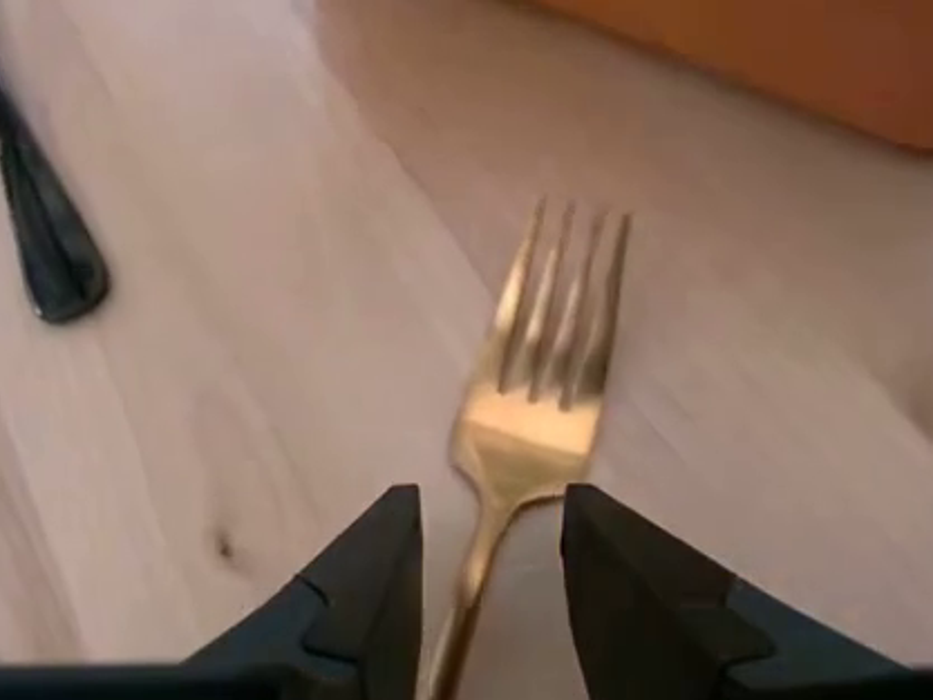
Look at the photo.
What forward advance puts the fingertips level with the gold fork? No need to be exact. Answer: The fingertips would draw level with the gold fork after a forward move of 2 centimetres.
